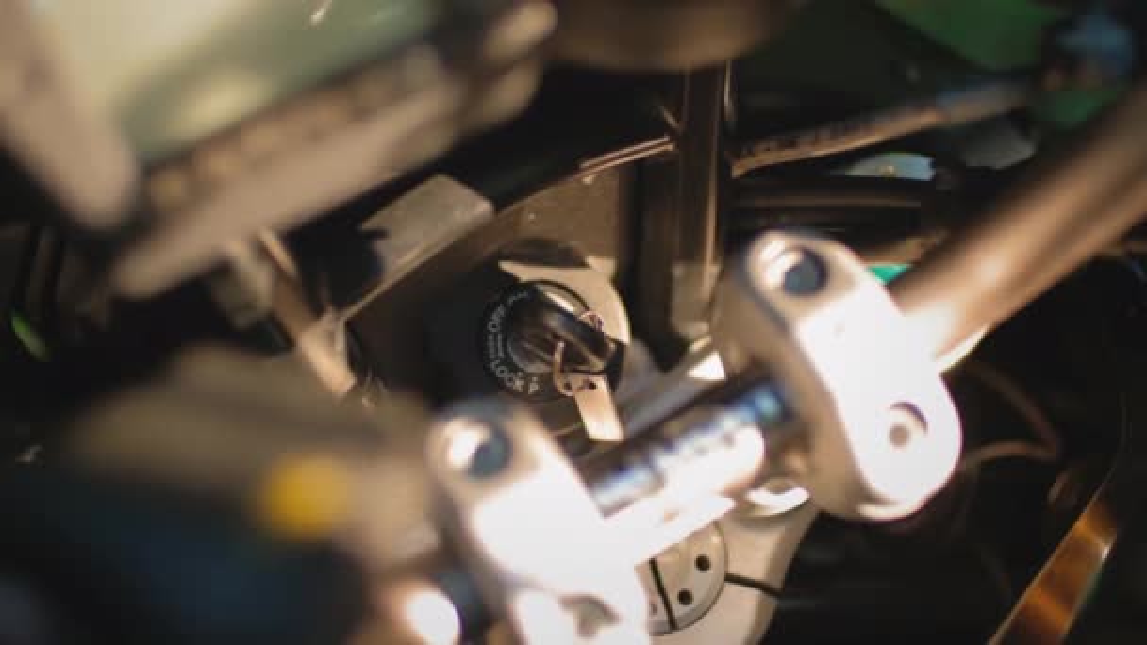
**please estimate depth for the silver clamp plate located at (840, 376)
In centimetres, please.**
approximately 34.2 centimetres

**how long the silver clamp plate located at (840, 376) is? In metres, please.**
approximately 0.062 metres

